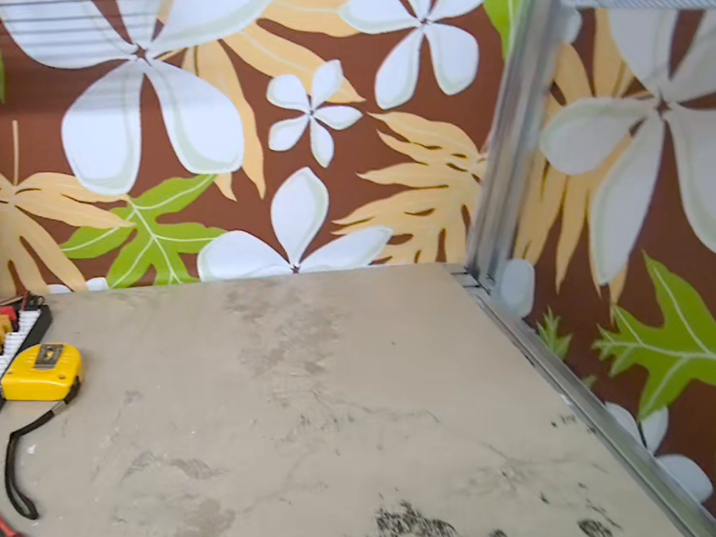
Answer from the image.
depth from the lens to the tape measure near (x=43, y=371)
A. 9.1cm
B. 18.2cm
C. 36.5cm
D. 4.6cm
C. 36.5cm
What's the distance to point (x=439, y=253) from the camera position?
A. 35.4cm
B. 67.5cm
B. 67.5cm
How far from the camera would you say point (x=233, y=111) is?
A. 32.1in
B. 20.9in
B. 20.9in
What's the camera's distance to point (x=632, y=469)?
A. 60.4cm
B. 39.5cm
B. 39.5cm
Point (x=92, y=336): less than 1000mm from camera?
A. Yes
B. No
A. Yes
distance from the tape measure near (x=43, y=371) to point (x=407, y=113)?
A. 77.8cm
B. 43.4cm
B. 43.4cm
